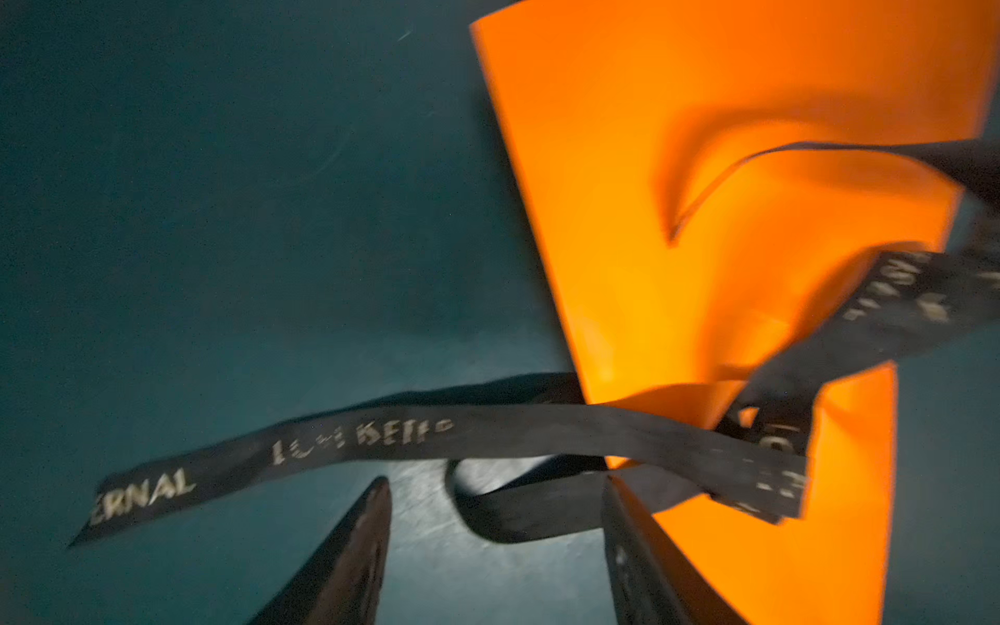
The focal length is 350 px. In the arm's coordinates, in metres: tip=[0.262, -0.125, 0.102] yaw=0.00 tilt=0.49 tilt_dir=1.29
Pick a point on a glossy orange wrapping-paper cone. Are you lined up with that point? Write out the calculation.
Glossy orange wrapping-paper cone: at (640, 92)
Spot straight below the gripper: (466, 411)
Gap right in the picture ≈ 0.083 m
Gap up in the picture ≈ 0.147 m
Picture right, in the arm's axes = (cos(yaw), sin(yaw)) = (cos(0.00), sin(0.00)) = (1.000, 0.000)
Picture up, in the arm's axes = (-sin(yaw), cos(yaw)) = (0.000, 1.000)
Move = gap right * picture right + gap up * picture up = 0.083 * (1.000, 0.000) + 0.147 * (0.000, 1.000) = (0.083, 0.147) m
New position = tip + move = (0.262, -0.125) + (0.083, 0.147) = (0.345, 0.022) m
Distance to move = sqrt(0.083^2 + 0.147^2) = 0.169 m
Lined up (within 0.02 m)? 0.169 >= 0.02, so no
